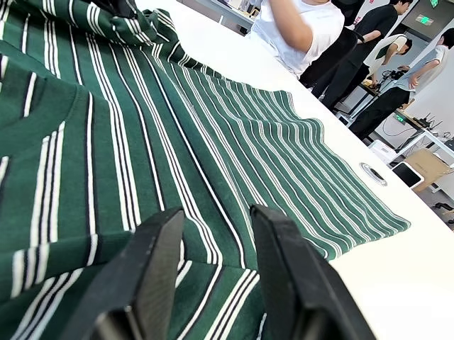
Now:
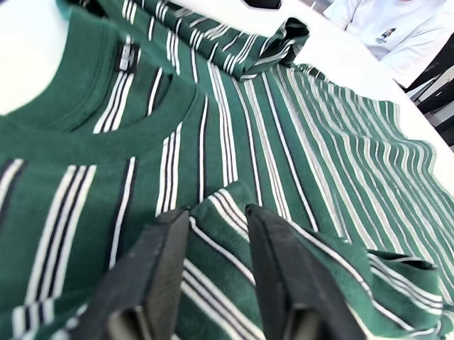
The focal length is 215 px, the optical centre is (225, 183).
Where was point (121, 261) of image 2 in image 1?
on the gripper
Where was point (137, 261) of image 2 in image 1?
on the gripper
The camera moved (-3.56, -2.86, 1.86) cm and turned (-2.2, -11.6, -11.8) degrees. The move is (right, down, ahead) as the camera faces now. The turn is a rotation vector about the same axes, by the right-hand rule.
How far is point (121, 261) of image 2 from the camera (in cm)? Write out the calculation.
Same point in image 1: it moves with the camera, so can't triangulate
Estimated depth: about 6.5 cm
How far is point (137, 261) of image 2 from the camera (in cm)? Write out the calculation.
Same point in image 1: it moves with the camera, so can't triangulate
Estimated depth: about 6.4 cm
